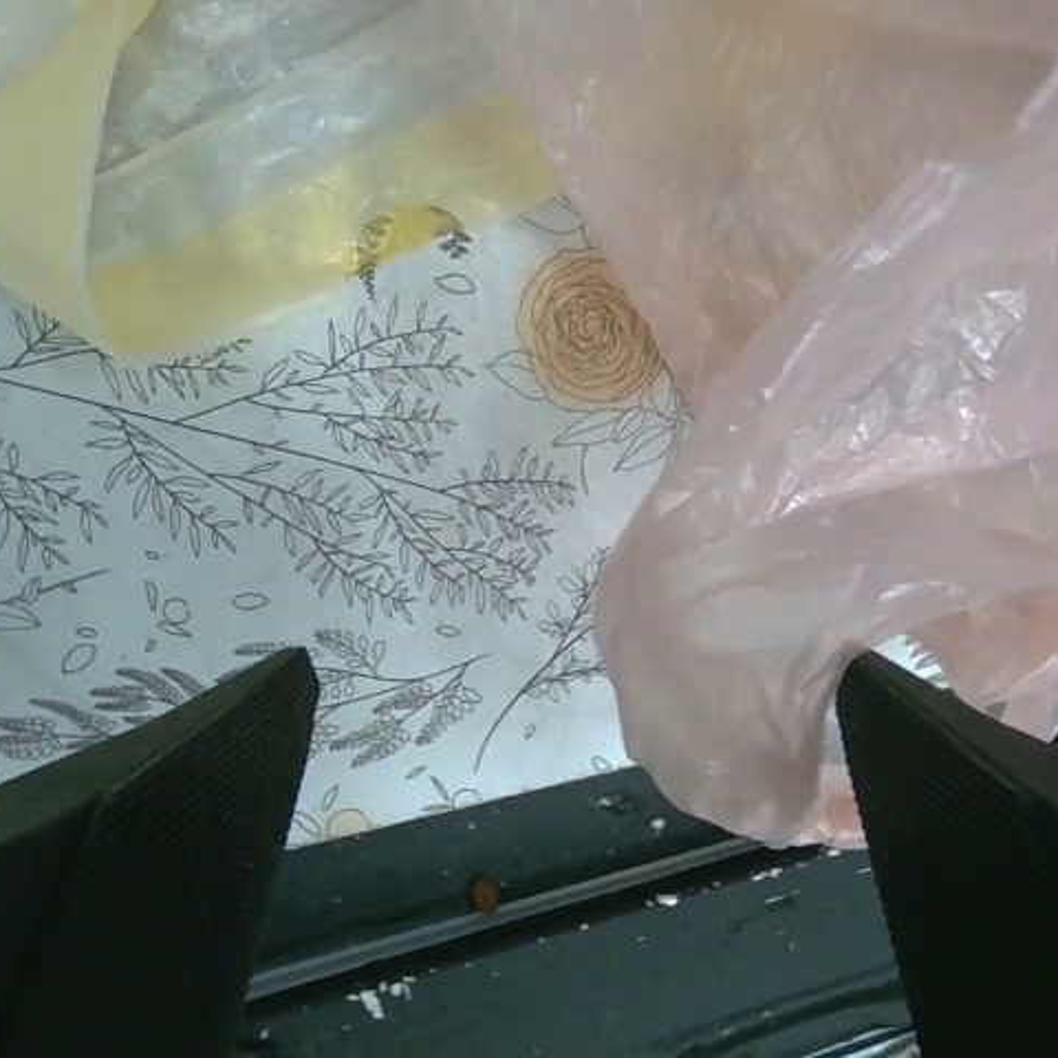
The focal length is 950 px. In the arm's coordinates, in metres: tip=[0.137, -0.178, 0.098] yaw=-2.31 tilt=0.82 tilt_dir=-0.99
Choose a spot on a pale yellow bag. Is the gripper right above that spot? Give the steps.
Pale yellow bag: at (177, 159)
Going straight down, the gripper lands at: (490, 583)
Error right in the picture ≈ -0.069 m
Error up in the picture ≈ 0.097 m
Picture right, in the arm's axes = (cos(yaw), sin(yaw)) = (cos(-2.31), sin(-2.31)) = (-0.674, -0.739)
Picture up, in the arm's axes = (-sin(yaw), cos(yaw)) = (0.739, -0.674)
Move = error right * picture right + error up * picture up = -0.069 * (-0.674, -0.739) + 0.097 * (0.739, -0.674) = (0.118, -0.014) m
New position = tip + move = (0.137, -0.178) + (0.118, -0.014) = (0.255, -0.192) m
Distance to move = sqrt(0.118^2 + (-0.014)^2) = 0.119 m
Lined up (within 0.02 m)? 0.119 >= 0.02, so no
